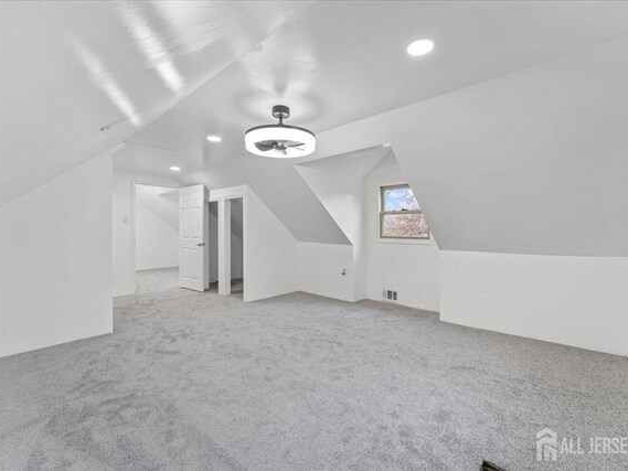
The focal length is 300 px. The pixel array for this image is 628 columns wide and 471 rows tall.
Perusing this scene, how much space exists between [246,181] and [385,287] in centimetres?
293

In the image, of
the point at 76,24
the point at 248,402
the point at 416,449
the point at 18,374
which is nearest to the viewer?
the point at 76,24

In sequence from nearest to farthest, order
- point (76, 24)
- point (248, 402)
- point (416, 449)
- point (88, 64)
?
point (76, 24) → point (88, 64) → point (416, 449) → point (248, 402)

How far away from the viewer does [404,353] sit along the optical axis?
2944 mm

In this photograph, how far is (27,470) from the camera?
160cm

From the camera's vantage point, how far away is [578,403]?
2.04m

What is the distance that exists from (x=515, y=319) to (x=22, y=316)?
5230 mm

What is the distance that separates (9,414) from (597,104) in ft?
14.9

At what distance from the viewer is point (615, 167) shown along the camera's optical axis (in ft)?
7.63

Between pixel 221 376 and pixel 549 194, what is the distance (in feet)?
11.0

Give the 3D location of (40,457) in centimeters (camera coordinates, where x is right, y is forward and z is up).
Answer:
(-145, 169, -118)

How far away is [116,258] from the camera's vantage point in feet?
19.0

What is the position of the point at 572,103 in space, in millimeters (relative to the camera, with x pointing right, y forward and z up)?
(1890, 2120, 969)

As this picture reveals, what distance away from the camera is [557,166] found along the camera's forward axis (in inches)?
98.4

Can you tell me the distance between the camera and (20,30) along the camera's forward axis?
72 centimetres

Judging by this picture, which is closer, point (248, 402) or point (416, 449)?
point (416, 449)

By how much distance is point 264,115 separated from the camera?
9.88 ft

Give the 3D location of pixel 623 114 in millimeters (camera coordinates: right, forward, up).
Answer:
(2197, 2042, 863)

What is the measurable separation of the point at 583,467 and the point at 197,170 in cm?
591

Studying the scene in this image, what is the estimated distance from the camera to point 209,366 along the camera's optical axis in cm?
273

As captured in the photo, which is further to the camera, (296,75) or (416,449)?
(296,75)

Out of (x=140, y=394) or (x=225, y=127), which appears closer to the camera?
(x=140, y=394)

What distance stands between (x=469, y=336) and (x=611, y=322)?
1315mm
